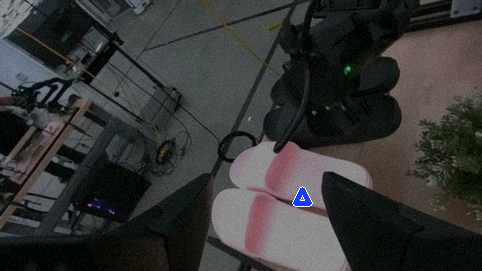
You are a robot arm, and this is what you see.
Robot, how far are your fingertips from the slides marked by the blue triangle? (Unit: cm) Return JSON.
{"value_cm": 28.5}

